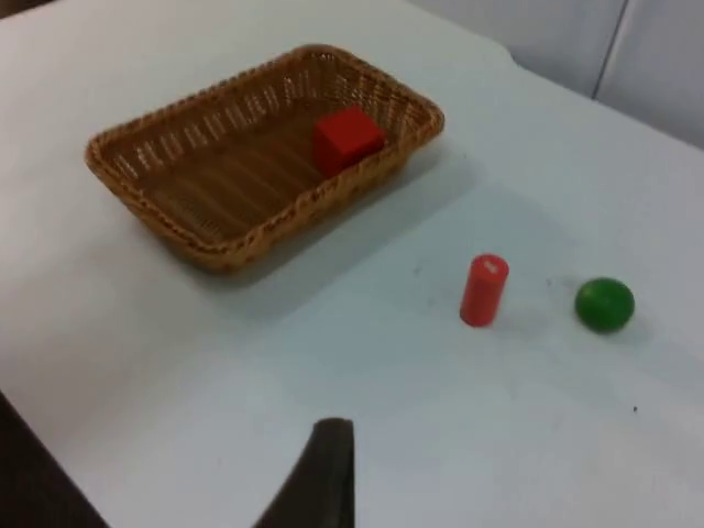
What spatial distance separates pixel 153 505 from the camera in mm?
433

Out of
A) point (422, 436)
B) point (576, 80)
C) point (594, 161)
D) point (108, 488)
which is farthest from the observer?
point (576, 80)

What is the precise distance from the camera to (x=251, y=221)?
1.957 ft

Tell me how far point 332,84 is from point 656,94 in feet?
1.171

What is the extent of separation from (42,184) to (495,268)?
0.433m

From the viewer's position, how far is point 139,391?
49.1 centimetres

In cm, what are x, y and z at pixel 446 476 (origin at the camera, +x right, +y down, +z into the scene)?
(6.4, 13.0, 45.2)

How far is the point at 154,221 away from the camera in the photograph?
1.705 ft

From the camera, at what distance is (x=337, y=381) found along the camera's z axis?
1.643 feet

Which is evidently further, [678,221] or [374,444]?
[678,221]

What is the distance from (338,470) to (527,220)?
0.569 metres

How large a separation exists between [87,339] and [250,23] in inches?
20.33

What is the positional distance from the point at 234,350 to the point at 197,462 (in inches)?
3.73

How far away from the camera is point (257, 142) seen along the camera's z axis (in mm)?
674

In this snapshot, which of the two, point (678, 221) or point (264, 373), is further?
point (678, 221)

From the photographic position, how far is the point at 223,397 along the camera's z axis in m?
0.489

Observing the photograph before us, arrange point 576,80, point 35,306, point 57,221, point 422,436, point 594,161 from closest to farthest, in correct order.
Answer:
point 422,436 → point 35,306 → point 57,221 → point 594,161 → point 576,80

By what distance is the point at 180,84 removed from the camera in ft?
2.513

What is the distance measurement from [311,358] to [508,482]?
0.168 metres

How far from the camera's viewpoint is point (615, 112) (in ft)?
2.484

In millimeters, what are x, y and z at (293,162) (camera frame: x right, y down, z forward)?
(-56, -118, 654)

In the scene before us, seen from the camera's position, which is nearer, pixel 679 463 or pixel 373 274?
pixel 679 463

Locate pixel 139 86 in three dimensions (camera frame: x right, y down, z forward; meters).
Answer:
(-0.238, -0.221, 0.760)
